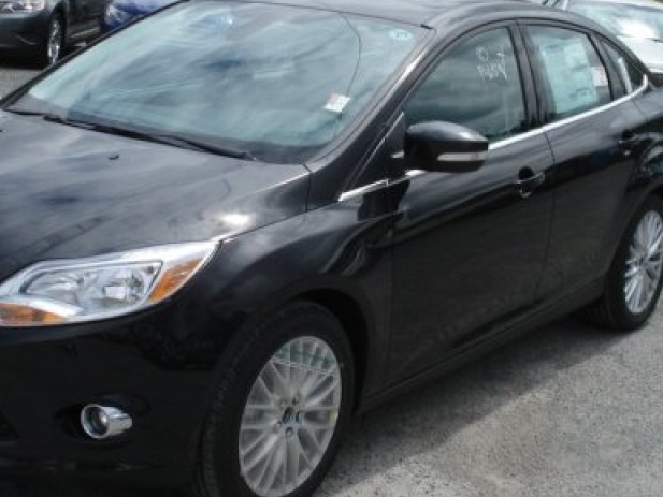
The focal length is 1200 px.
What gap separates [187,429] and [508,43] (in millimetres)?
2340

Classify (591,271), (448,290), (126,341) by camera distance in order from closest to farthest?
(126,341)
(448,290)
(591,271)

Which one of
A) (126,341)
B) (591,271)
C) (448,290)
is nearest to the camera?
(126,341)

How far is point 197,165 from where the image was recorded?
12.5 ft

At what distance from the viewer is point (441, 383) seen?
5.17 metres

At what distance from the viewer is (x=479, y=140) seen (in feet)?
13.3

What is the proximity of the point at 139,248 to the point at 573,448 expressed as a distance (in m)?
2.09

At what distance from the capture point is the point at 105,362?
3218 mm

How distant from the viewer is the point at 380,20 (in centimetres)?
461

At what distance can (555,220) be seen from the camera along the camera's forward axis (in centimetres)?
499

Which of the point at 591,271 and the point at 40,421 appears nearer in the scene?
the point at 40,421

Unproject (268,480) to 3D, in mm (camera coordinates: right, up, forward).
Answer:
(-193, -704, 3667)

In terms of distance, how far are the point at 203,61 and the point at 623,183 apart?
2105 mm

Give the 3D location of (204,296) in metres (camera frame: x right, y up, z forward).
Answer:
(-0.35, -0.13, 3.33)

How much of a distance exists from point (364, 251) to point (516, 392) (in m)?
1.58

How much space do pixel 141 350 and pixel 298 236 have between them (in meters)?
0.65

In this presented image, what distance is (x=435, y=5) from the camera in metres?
4.85

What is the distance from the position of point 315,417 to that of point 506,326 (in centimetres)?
130

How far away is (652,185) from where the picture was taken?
5.80 m

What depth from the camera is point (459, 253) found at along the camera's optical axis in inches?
172

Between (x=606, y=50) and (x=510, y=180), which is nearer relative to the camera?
(x=510, y=180)

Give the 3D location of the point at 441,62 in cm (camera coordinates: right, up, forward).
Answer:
(40, 69, 445)

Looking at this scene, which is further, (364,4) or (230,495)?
(364,4)
